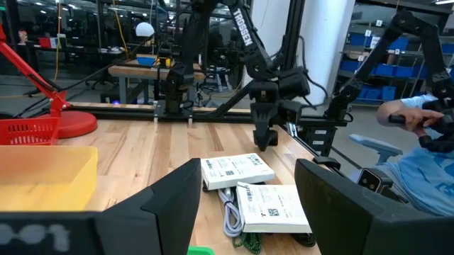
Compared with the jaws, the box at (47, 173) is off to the left.
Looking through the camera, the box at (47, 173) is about 0.378 m away.
